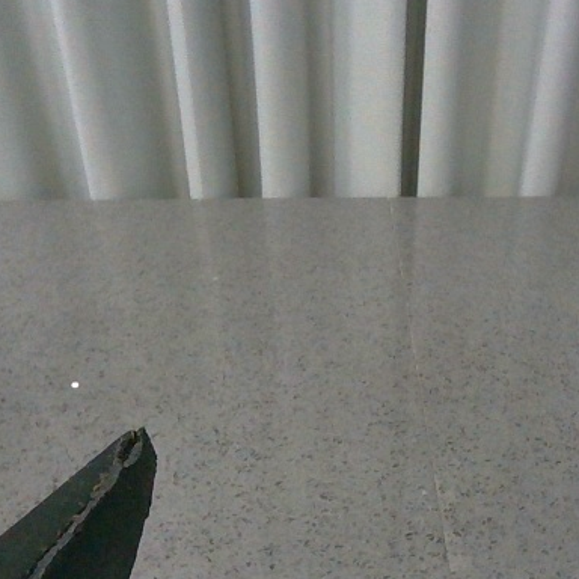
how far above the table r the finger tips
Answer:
16.5 cm.
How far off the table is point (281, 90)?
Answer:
11.5 cm.
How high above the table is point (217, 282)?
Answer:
0.0 cm.
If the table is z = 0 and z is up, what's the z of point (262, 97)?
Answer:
10.6 cm.
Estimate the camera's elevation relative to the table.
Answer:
23.5 cm.
